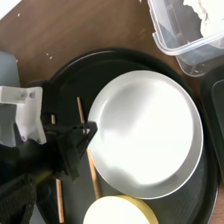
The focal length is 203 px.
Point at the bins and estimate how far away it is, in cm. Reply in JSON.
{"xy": [127, 208], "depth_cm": 28.7}
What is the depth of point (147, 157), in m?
0.31
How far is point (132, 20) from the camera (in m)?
0.34
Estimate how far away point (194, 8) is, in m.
0.28
